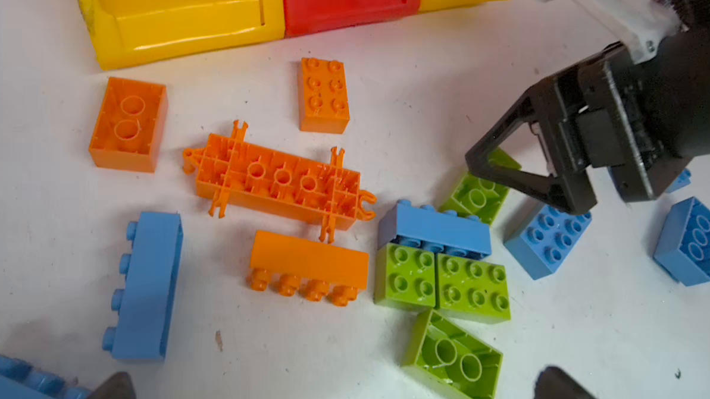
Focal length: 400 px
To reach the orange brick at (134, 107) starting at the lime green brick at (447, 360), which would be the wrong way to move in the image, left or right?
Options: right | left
right
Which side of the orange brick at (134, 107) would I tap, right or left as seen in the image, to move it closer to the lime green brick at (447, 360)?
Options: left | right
left
